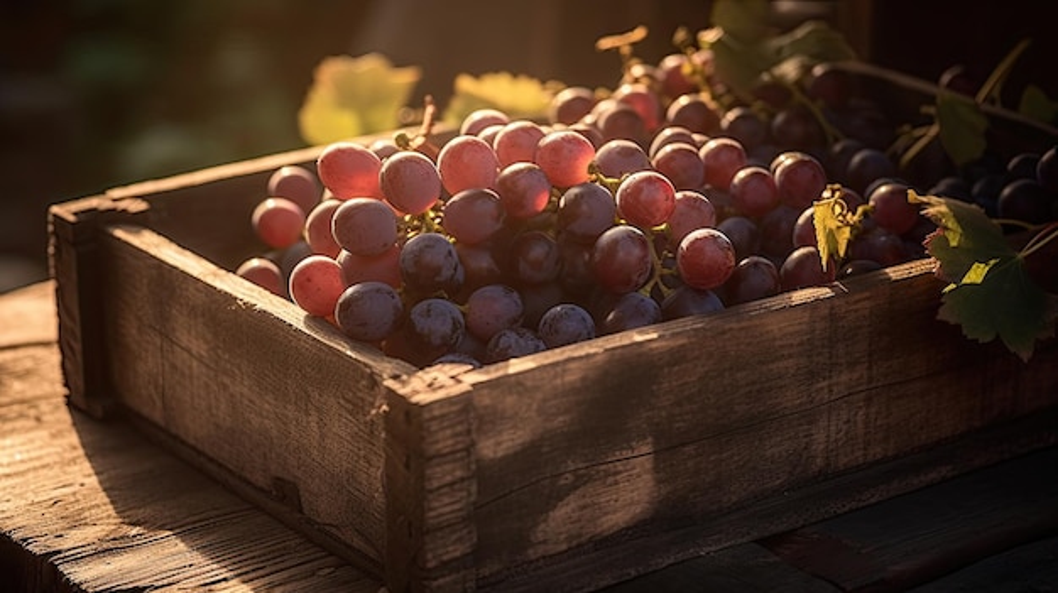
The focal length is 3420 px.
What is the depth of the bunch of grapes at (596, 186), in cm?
130.7
